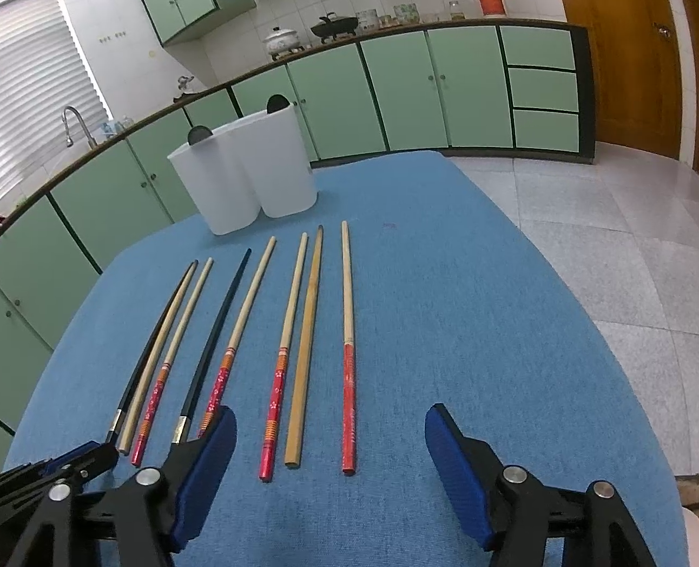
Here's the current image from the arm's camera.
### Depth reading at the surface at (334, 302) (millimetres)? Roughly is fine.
244

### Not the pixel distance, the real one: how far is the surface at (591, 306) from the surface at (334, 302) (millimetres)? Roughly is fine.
878

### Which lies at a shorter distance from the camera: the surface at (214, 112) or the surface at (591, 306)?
surface at (591, 306)

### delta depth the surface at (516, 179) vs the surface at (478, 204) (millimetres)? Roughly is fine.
1089

